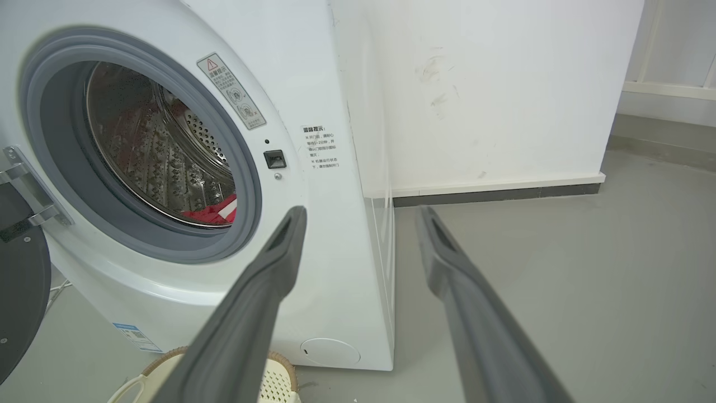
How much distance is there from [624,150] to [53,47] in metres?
1.62

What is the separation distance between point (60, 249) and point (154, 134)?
0.983 feet

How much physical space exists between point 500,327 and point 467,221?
893mm

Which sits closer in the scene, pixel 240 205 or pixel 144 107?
pixel 240 205

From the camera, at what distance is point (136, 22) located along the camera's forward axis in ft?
0.85

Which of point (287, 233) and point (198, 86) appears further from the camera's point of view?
point (198, 86)

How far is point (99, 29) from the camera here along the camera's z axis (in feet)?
0.88

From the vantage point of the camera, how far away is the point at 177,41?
26.6 centimetres

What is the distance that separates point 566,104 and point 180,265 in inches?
39.77

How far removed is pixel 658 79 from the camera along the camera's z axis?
41.16 inches

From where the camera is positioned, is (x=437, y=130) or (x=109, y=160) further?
(x=437, y=130)

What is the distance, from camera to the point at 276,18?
0.23 meters

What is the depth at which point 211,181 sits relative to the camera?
2.421ft

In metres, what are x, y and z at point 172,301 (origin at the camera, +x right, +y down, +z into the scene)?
(-0.332, 0.188, 0.490)

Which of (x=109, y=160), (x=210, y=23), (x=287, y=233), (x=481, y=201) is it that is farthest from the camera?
(x=481, y=201)

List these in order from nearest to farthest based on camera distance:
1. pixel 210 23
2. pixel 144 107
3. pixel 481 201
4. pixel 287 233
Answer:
pixel 287 233
pixel 210 23
pixel 144 107
pixel 481 201

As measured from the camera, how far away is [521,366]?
57 mm

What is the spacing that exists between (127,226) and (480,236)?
849 mm

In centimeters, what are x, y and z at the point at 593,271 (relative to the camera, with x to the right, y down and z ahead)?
(58.2, 18.1, 65.6)

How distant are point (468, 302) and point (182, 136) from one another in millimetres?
824

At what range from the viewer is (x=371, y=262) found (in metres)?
0.37

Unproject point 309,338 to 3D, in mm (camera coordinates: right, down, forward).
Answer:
(-84, 257, 497)

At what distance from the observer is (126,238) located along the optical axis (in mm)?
445
